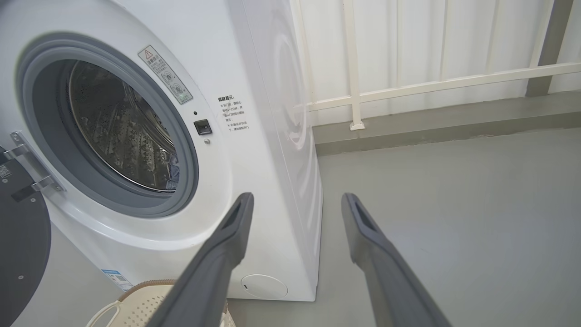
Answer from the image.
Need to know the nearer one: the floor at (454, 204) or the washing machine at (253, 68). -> The washing machine.
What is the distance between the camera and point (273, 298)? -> About 19.3 inches.
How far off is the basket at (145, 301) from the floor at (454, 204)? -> About 33.0 inches.
